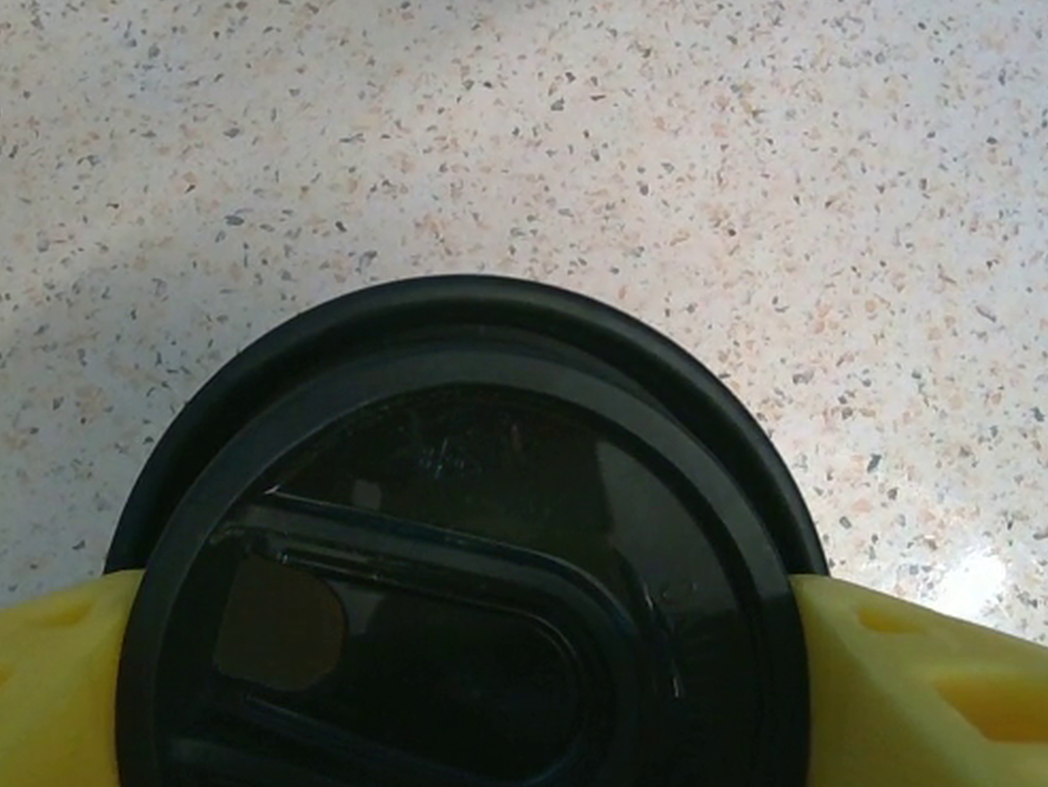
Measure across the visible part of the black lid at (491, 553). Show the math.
Physical size: about 7.9 cm
Endpoints: (111, 555), (819, 552)
Size in pixels = sqrt((819 - 111)^2 + (555 - 552)^2) = 708 px
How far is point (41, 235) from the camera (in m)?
0.227
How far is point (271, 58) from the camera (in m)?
0.240
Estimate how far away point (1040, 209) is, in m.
0.235
